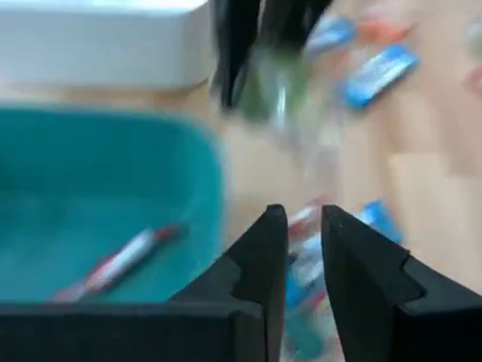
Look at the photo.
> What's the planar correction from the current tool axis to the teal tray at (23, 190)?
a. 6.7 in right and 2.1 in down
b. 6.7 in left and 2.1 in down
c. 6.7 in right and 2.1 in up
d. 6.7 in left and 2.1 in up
b. 6.7 in left and 2.1 in down
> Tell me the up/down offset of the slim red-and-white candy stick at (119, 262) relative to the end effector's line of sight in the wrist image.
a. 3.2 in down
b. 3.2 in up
a. 3.2 in down
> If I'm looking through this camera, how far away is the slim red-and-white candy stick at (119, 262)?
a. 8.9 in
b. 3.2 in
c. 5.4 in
a. 8.9 in
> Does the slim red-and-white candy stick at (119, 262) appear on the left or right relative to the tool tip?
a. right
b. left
b. left
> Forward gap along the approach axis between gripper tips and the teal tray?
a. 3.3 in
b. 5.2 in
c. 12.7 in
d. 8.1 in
b. 5.2 in
